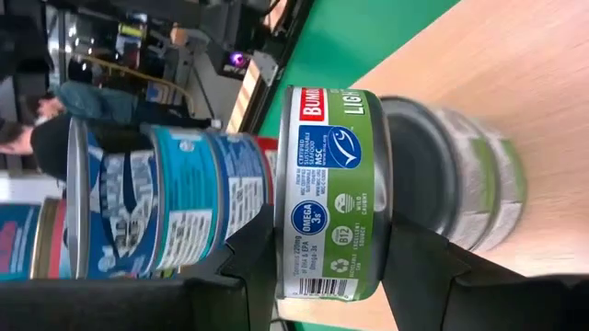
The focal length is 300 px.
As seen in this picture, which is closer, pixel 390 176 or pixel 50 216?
pixel 390 176

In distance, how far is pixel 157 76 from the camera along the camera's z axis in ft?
14.670

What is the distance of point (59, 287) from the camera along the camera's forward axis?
0.035 meters

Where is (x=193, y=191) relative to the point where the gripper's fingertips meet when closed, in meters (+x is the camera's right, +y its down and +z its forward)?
(-0.063, -0.007, 0.042)

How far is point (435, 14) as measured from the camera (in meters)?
0.357

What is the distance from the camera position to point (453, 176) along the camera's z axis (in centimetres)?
11.7

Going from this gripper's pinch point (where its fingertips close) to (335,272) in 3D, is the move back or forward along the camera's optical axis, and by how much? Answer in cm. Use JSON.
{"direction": "back", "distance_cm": 1.9}

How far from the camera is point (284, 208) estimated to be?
0.283ft

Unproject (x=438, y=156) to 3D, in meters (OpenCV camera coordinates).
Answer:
(0.057, -0.005, 0.120)

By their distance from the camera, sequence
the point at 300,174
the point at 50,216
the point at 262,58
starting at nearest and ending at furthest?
the point at 300,174
the point at 50,216
the point at 262,58

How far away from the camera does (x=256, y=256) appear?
67 millimetres

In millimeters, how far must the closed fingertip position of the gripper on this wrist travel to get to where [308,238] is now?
24

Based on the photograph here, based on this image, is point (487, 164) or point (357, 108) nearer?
point (357, 108)

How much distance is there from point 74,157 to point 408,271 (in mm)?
139

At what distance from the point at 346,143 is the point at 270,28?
60.2cm

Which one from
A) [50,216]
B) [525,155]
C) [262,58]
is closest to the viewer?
[525,155]

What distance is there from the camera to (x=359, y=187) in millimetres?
85

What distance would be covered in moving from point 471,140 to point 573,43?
69mm

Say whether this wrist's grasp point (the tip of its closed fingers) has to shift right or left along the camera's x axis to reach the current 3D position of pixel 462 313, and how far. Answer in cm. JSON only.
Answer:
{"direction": "right", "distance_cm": 2.0}

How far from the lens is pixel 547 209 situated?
0.452 ft

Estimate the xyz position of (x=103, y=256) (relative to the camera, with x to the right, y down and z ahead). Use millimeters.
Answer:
(-86, 39, 131)

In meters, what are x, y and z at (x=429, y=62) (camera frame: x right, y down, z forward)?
(0.089, -0.072, 0.199)

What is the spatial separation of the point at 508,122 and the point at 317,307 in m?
0.221

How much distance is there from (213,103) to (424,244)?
3753mm

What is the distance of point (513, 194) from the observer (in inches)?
5.45

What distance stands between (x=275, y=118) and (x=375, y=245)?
61.3 centimetres

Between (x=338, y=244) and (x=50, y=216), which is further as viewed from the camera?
(x=50, y=216)
